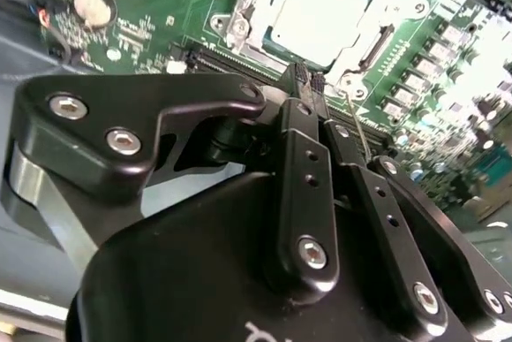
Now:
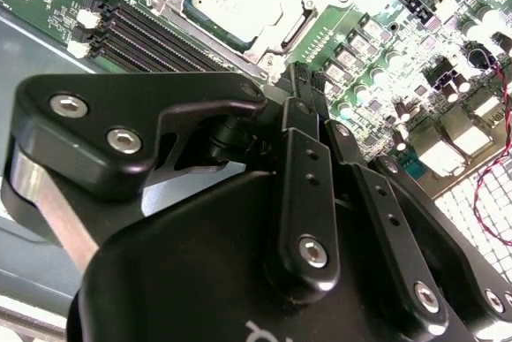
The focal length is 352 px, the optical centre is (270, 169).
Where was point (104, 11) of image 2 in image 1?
[190, 58]
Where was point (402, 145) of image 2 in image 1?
[490, 142]
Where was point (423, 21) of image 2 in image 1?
[508, 19]
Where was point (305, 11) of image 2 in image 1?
[382, 28]
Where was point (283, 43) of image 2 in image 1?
[361, 62]
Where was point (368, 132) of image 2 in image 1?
[449, 133]
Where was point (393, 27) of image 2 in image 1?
[471, 29]
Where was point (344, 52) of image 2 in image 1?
[423, 61]
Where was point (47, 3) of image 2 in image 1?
[134, 59]
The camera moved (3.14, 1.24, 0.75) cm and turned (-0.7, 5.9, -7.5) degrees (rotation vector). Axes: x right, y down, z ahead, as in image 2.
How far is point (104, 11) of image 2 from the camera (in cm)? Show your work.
In image 1: (190, 58)
Lens distortion: small
Without the rotation = (190, 58) rotated by (0.7, -5.9, 7.5) degrees = (167, 38)
Shift in x = 167 - 104 = 63 px
Pixels from centre = 167 - 270 = -103 px
Depth = (focal length · move right - pixels from centre · move ahead) / shift = (352 · 3.14 - (-103) · 0.75) / 63 = (1105.28 - (-77.25)) / 63 = 1182.53 / 63 = 18.8 cm
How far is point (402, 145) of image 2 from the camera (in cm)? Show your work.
In image 1: (490, 142)
Lens distortion: small
Without the rotation = (490, 142) rotated by (0.7, -5.9, 7.5) degrees = (444, 164)
Shift in x = 444 - 402 = 42 px
Pixels from centre = 444 - 270 = 174 px
Depth = (focal length · move right - pixels from centre · move ahead) / shift = (352 · 3.14 - 174 · 0.75) / 42 = (1105.28 - 130.5) / 42 = 974.78 / 42 = 23.2 cm
